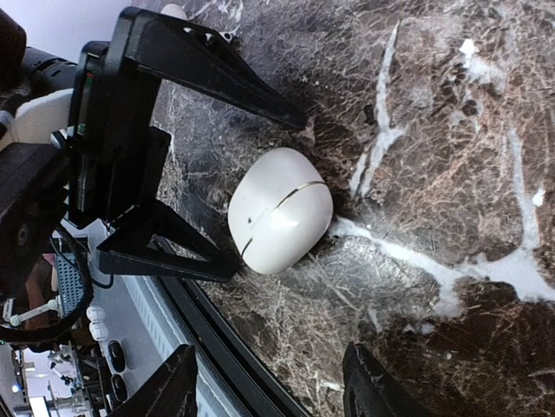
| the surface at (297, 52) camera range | 5.3 in |
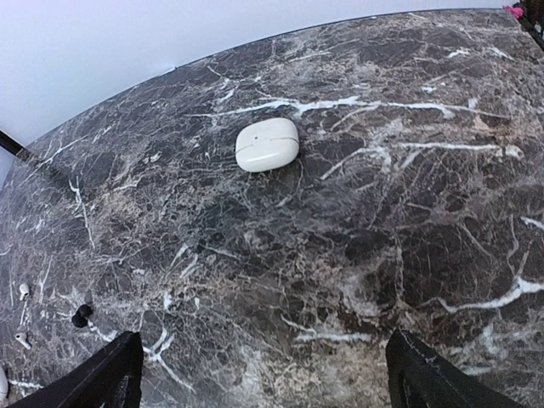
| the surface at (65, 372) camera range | 9.1 in |
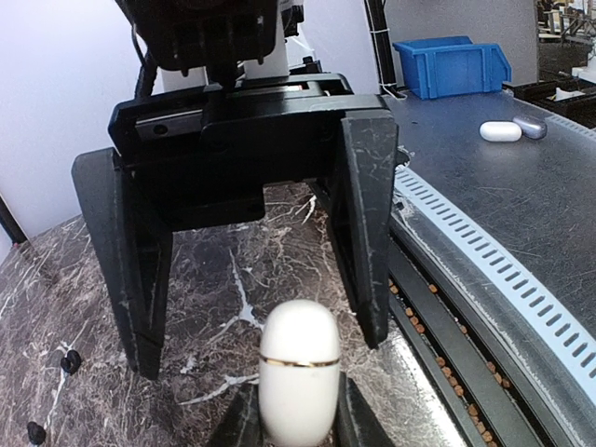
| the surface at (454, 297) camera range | 9.0 in |
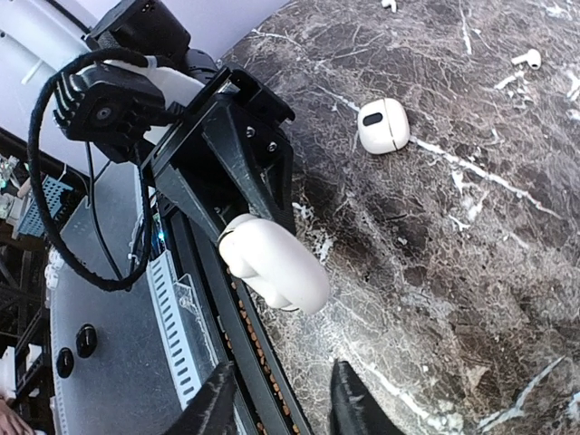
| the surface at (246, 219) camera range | 5.7 in |
